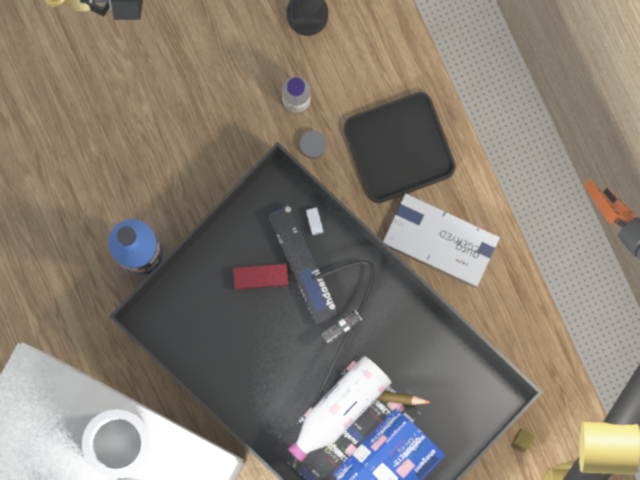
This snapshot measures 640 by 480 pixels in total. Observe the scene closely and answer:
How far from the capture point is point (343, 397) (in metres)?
3.967

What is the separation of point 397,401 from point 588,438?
0.627 metres

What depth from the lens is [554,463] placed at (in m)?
4.107

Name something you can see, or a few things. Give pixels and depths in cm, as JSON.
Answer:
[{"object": "box", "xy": [302, 265], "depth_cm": 410.0}]

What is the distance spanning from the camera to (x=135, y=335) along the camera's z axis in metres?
4.125

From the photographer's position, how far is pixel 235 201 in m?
4.147

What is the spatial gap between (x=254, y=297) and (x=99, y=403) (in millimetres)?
515

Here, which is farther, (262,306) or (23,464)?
(262,306)

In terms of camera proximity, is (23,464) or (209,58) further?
(209,58)

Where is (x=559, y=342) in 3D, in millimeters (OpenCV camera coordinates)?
(404, 173, 4127)

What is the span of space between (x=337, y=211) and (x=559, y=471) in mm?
584

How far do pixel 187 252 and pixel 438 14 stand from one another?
112.6 centimetres

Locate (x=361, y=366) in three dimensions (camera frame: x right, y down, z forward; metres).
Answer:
(0.068, 0.206, 3.983)

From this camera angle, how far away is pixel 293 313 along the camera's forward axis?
4128 millimetres

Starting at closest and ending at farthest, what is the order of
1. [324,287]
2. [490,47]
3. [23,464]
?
1. [23,464]
2. [324,287]
3. [490,47]

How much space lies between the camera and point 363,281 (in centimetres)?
413.4

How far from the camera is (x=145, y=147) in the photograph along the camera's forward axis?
4.158 meters

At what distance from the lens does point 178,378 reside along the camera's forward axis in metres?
4.052
